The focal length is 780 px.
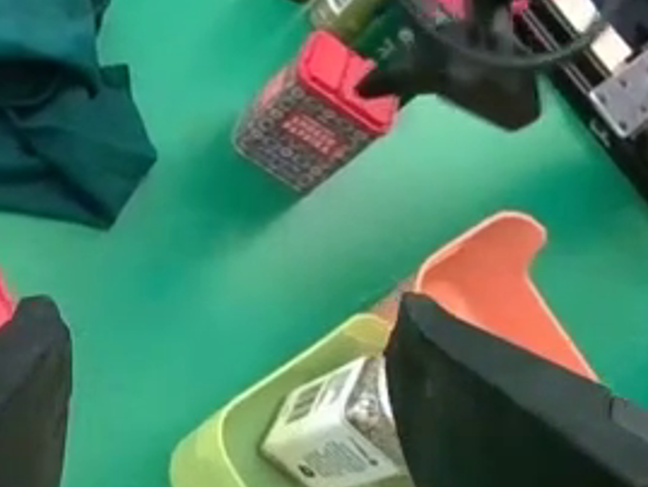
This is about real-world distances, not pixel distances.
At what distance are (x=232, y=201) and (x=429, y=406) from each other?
15.82 inches

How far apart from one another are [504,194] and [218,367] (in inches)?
12.88

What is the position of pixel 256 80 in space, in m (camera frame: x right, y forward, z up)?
(-0.049, 0.551, 0.115)

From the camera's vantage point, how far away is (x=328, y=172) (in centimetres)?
50.8

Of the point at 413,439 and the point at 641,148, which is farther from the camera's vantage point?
the point at 641,148

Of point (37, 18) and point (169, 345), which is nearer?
point (37, 18)

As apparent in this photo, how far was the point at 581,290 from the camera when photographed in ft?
2.200

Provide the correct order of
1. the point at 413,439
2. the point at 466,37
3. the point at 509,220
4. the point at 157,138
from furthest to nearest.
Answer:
the point at 509,220 > the point at 157,138 > the point at 466,37 > the point at 413,439

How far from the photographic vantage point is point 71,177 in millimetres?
400

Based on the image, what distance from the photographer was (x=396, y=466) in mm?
375

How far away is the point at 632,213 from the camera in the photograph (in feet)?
2.535

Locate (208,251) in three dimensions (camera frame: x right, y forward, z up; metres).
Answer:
(-0.069, 0.462, -0.005)

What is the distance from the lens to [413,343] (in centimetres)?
10.0

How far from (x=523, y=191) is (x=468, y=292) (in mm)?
161

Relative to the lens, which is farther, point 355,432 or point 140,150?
point 140,150

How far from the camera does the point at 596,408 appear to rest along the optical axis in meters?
0.079

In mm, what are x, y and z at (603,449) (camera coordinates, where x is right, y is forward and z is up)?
(22, 71, -17)

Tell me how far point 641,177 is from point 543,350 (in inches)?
12.27

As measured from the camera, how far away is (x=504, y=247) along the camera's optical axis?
0.533m

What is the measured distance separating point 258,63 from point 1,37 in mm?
244

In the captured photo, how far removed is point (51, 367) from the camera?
85mm

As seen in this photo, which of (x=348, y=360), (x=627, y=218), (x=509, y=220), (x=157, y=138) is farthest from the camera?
(x=627, y=218)

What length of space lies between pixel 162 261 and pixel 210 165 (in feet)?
0.272
